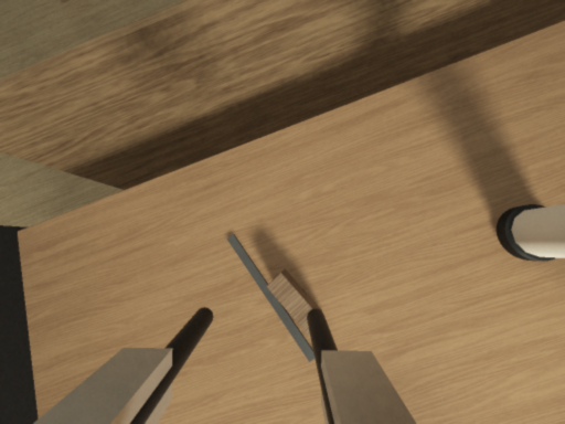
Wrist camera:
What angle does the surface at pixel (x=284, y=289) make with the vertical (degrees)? Approximately 90°
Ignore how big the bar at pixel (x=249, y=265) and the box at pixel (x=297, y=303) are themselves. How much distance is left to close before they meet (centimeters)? Approximately 1.0 cm
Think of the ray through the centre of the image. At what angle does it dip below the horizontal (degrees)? Approximately 79°
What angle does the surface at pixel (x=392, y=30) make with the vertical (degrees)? Approximately 0°
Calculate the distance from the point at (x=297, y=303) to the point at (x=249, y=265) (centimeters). Approximately 11.5 cm
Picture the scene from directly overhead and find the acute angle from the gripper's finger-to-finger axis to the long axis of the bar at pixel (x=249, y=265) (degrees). Approximately 53°
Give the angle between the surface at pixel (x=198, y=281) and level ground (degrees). Approximately 0°
